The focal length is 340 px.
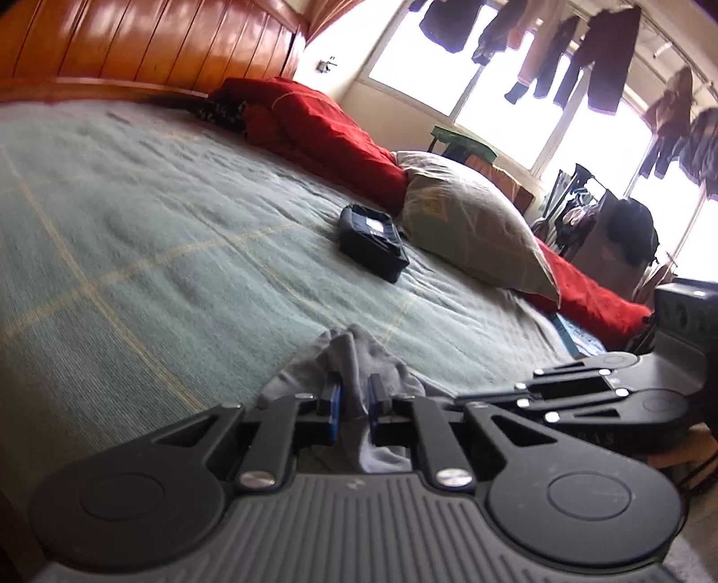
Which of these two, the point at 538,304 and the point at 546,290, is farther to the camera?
the point at 538,304

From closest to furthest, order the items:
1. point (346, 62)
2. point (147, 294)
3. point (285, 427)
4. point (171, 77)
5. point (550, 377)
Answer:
point (285, 427) → point (147, 294) → point (550, 377) → point (171, 77) → point (346, 62)

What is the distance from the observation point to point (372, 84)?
2181 mm

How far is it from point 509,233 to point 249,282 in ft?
2.137

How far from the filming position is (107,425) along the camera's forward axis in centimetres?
10.3

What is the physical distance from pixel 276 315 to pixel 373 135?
2.428 m

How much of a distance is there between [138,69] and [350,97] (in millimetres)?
2022

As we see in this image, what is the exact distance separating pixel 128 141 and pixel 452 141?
182.0 cm

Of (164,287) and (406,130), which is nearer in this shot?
(164,287)

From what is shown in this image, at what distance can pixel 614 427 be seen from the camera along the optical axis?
0.115m

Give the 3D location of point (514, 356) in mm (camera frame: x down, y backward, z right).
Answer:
(71, -408, 211)

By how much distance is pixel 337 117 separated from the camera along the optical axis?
92.0 centimetres

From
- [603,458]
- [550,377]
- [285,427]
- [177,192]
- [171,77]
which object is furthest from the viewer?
[171,77]

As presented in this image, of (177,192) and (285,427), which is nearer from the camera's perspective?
(285,427)

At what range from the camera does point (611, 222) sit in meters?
1.496

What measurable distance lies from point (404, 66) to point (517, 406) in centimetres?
272.1

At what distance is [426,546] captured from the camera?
1.67 inches

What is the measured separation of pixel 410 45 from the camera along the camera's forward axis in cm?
202.2

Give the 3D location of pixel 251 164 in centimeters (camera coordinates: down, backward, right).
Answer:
(-25.7, -56.5, -19.4)

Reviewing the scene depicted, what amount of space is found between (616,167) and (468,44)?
152.0 centimetres

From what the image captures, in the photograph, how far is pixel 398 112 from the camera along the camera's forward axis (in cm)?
220.8

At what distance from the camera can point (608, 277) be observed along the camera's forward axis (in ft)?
5.358

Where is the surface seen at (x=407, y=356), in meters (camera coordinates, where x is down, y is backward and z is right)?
(0.043, -0.265, 0.041)
